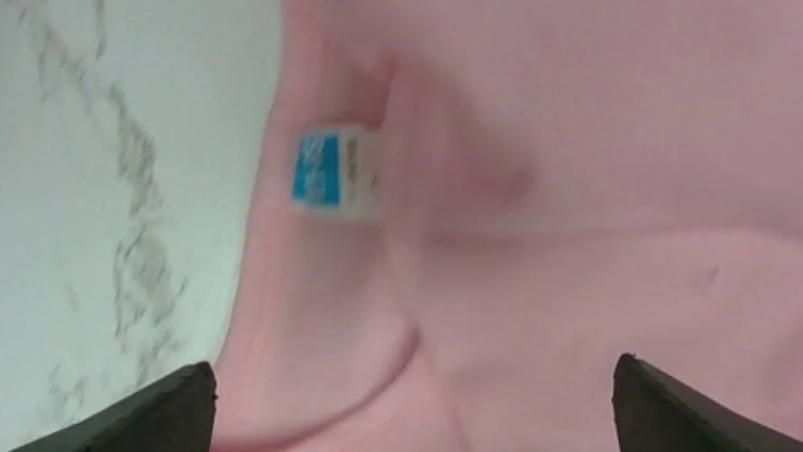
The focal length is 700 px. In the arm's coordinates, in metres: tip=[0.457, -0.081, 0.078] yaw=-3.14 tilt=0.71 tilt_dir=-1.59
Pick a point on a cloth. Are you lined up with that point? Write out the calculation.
Cloth: at (670, 94)
Where the gripper would land if it went straight down: (411, 320)
Error right in the picture: about 0.073 m
Error up in the picture: about 0.065 m
Picture right, in the arm's axes = (cos(yaw), sin(yaw)) = (cos(-3.14), sin(-3.14)) = (-1.000, -0.002)
Picture up, in the arm's axes = (-sin(yaw), cos(yaw)) = (0.002, -1.000)
Move = error right * picture right + error up * picture up = 0.073 * (-1.000, -0.002) + 0.065 * (0.002, -1.000) = (-0.073, -0.065) m
New position = tip + move = (0.457, -0.081) + (-0.073, -0.065) = (0.384, -0.146) m
Length of the move = sqrt((-0.073)^2 + (-0.065)^2) = 0.098 m
Lined up (within 0.02 m)? 0.098 >= 0.02, so no
